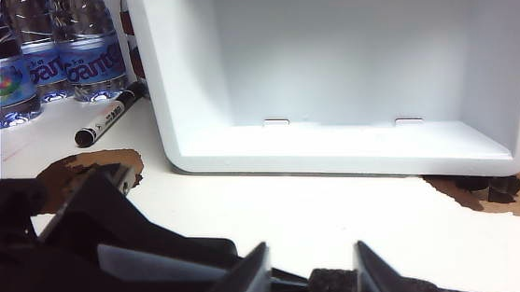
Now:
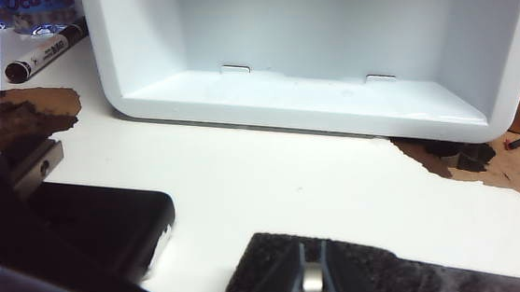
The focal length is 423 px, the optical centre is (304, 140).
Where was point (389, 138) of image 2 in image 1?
[422, 176]
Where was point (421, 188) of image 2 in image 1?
[455, 222]
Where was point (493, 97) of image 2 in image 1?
[514, 134]
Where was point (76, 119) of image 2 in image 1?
[140, 177]
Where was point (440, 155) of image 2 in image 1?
[470, 189]
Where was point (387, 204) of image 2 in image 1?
[425, 238]
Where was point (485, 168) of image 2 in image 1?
[515, 199]
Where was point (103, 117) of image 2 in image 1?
[164, 173]
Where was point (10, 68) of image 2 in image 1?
[79, 135]
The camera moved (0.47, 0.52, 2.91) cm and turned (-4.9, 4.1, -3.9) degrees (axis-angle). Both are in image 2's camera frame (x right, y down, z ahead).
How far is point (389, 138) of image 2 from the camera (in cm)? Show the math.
Match in image 1: (422, 176)
Lens distortion: small
With the camera's turn undone = (422, 176) rotated by (4.9, -4.1, 3.9) degrees = (388, 146)
Disparity in y = 146 - 138 = 8 px, too small to triangulate
Depth by eye ≈ 25.5 cm
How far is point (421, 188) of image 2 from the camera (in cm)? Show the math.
Match in image 1: (455, 222)
Lens distortion: small
With the camera's turn undone = (455, 222) rotated by (4.9, -4.1, 3.9) degrees = (415, 192)
Disparity in x = 415 - 421 = -6 px, too small to triangulate
Depth by eye ≈ 21.6 cm
